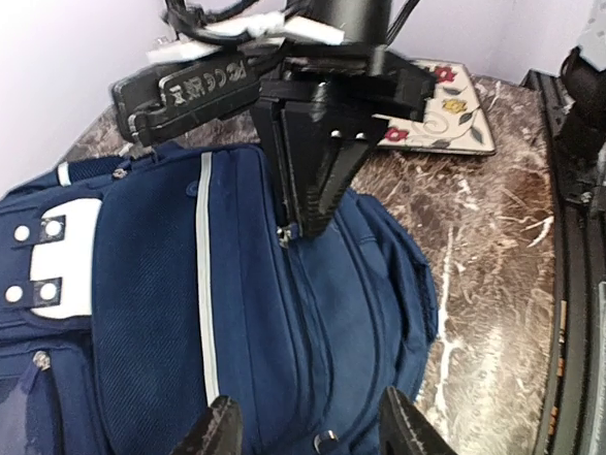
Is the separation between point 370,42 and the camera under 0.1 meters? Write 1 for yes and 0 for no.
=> 0
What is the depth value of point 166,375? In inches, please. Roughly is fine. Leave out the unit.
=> 8
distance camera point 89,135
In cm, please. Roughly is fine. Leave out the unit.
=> 51
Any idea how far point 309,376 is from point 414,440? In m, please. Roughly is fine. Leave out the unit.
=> 0.10
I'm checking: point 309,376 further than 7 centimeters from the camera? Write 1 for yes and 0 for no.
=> 1
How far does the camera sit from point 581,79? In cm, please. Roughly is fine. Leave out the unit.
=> 28
